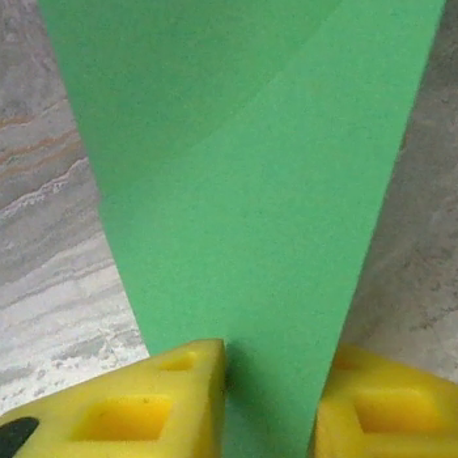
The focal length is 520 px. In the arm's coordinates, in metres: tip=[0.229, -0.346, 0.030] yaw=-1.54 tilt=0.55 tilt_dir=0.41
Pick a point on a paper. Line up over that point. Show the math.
Paper: pixel (246, 94)
Spot straight below the gripper: (259, 366)
Gap right in the image: about -0.004 m
Gap up in the image: about 0.051 m
Image right, in the arm's axes = (cos(yaw), sin(yaw)) = (cos(-1.54), sin(-1.54)) = (0.031, -1.000)
Image up, in the arm's axes = (-sin(yaw), cos(yaw)) = (1.000, 0.031)
Move = gap right * image right + gap up * image up = -0.004 * (0.031, -1.000) + 0.051 * (1.000, 0.031) = (0.051, 0.006) m
New position = tip + move = (0.229, -0.346) + (0.051, 0.006) = (0.280, -0.340) m
Length of the move = sqrt(0.051^2 + 0.006^2) = 0.051 m
Lined up to begin with (within 0.02 m)? 0.051 >= 0.02, so no
